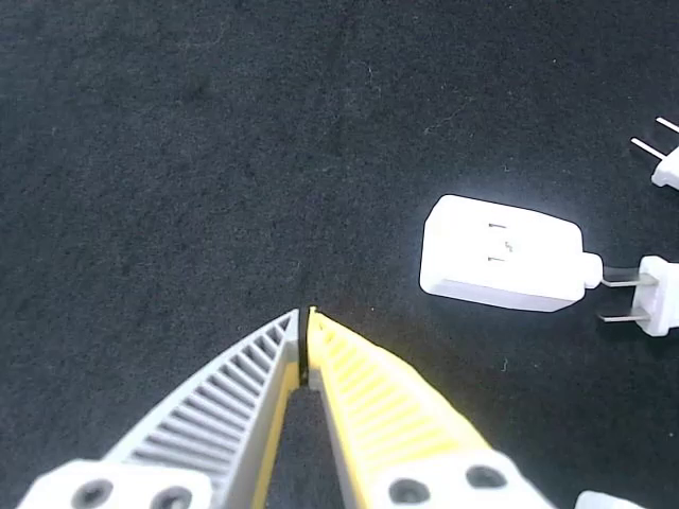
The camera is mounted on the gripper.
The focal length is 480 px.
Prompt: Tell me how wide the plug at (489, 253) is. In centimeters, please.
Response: 3.2 centimeters.

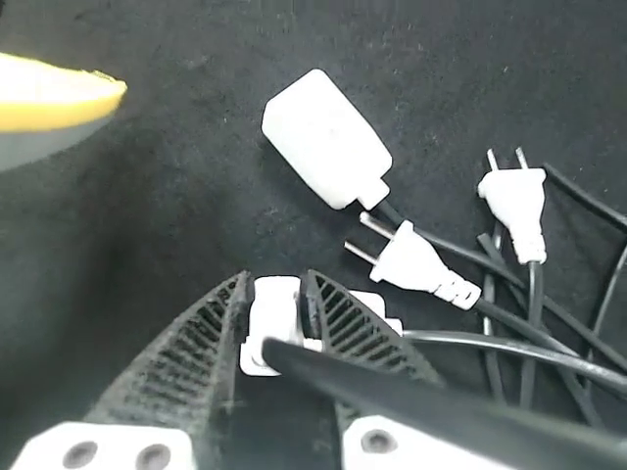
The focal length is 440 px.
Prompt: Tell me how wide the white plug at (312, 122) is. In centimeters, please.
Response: 3.4 centimeters.

